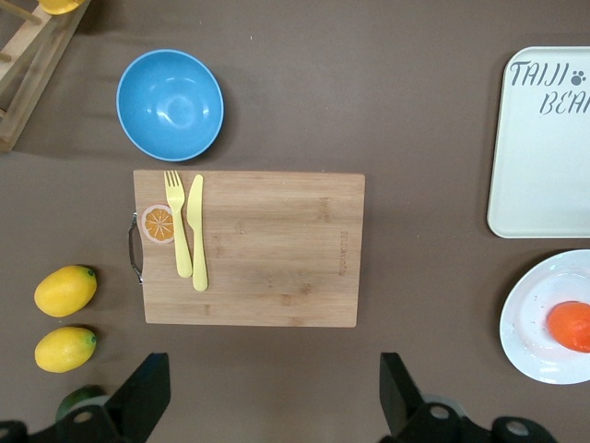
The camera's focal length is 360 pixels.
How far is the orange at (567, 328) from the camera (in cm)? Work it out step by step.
Actual size ≈ 7.0 cm
Edge pixels: (567, 301), (567, 348)
Apparent size = 348 - 301 = 47 px
Distance from the camera = focal length * actual size / apparent size = 360 * 7.0 / 47 = 53.6 cm
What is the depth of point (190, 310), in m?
0.550
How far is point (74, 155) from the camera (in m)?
0.507
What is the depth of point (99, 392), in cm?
58.6
